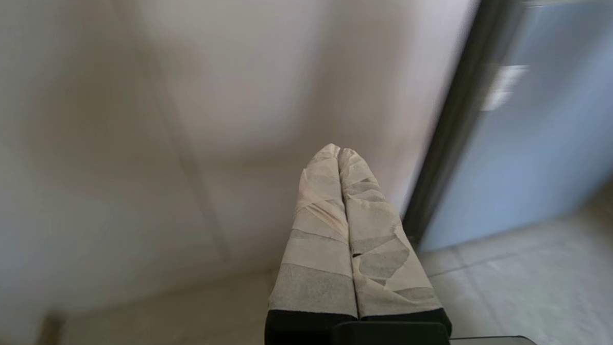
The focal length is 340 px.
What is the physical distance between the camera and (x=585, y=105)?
0.723 m

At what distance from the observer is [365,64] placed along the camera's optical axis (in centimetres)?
60.2

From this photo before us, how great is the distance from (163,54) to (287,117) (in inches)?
9.20

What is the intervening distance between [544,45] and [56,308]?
1.256 meters

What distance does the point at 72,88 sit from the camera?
49.5cm

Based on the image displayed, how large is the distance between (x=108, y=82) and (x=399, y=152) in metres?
0.602

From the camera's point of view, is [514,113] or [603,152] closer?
[514,113]

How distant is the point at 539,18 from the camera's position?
0.523 m

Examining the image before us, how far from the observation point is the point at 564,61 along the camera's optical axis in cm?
60.6

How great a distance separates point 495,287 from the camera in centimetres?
102.2

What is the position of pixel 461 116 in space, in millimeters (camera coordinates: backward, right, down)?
(-702, 321, -117)

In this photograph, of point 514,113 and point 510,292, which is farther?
point 510,292

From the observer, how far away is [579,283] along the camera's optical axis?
1.023 meters

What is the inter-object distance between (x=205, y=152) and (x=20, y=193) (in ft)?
1.079

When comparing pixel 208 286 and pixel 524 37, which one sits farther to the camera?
pixel 208 286

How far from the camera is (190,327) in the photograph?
959 millimetres

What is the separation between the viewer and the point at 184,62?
20.17 inches

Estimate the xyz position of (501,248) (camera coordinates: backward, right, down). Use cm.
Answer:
(-110.1, 63.7, 24.9)

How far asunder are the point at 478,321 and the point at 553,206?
463 mm

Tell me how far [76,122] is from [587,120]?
40.42 inches

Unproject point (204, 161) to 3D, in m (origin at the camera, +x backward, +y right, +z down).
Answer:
(-0.669, -0.199, -0.022)
